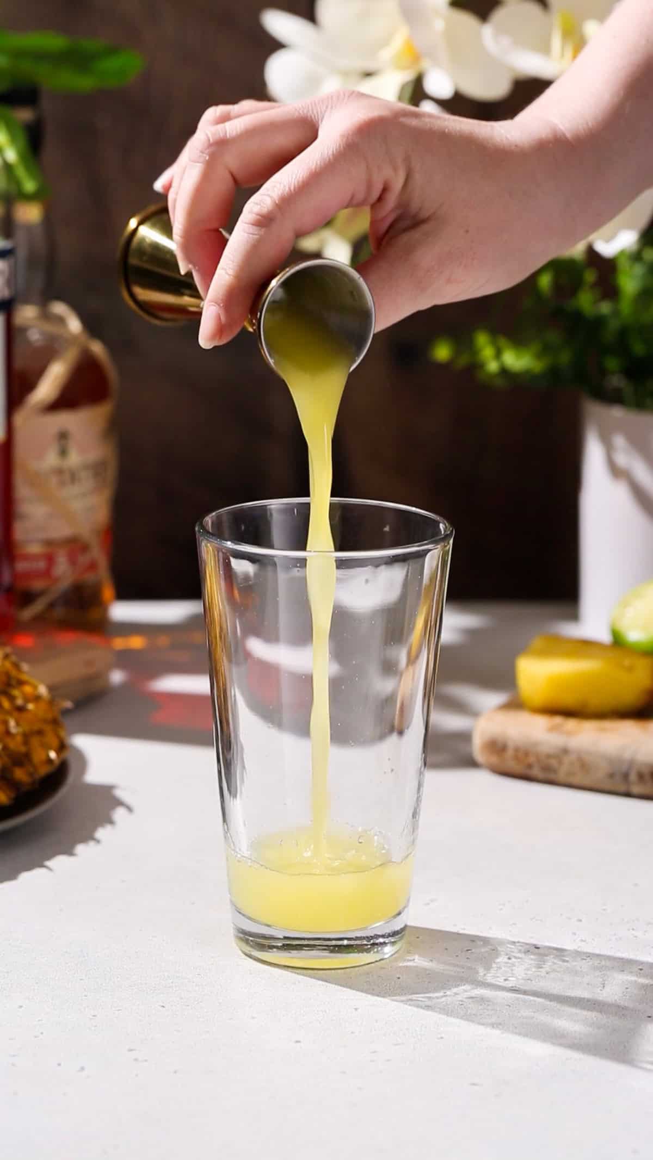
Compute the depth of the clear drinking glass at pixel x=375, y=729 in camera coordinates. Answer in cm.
72.2 cm

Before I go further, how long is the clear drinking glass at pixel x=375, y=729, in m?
0.150 m

